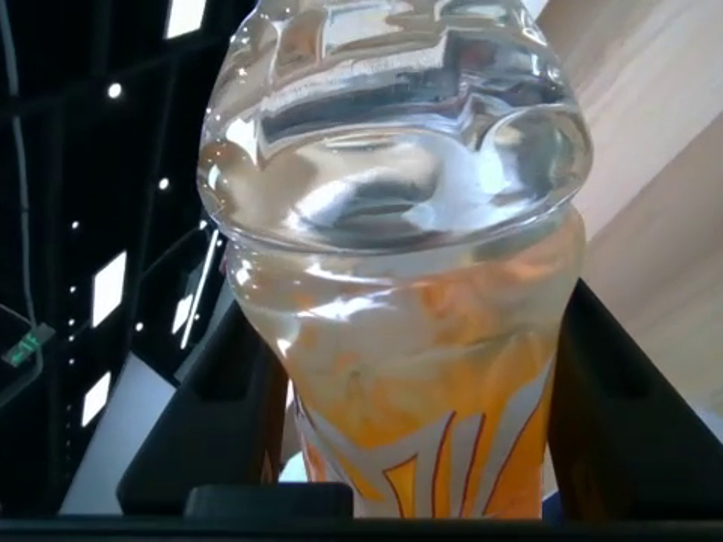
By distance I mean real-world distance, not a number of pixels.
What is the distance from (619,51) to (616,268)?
165mm

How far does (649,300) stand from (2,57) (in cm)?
306.4

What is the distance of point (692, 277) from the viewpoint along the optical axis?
0.303 metres

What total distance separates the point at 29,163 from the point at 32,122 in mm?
240

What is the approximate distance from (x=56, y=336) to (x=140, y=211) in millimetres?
1115

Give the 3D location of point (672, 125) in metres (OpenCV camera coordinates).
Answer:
(0.243, -0.114, 0.380)

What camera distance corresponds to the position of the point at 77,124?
2987 mm

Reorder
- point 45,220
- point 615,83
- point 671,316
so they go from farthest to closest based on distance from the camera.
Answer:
point 45,220 → point 615,83 → point 671,316

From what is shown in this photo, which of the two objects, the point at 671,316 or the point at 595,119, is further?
the point at 595,119

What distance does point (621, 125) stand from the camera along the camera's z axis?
15.39 inches

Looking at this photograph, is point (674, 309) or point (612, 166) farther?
point (612, 166)

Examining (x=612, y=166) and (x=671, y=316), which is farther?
(x=612, y=166)

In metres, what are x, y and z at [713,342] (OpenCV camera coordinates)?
(0.190, 0.039, 0.262)

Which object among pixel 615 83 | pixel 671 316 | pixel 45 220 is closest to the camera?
pixel 671 316

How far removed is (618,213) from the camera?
436 millimetres

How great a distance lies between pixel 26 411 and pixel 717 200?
4.615 meters

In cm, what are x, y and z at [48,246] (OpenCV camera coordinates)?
(-204.0, -16.0, 324.7)

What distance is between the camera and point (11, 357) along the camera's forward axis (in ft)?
11.008

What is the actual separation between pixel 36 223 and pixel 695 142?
3.518 meters

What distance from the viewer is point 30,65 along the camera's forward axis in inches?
101.30

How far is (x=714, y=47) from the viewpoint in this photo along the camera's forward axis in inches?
13.40

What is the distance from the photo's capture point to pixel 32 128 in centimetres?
275.1

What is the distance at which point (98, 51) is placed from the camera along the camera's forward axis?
2843 mm
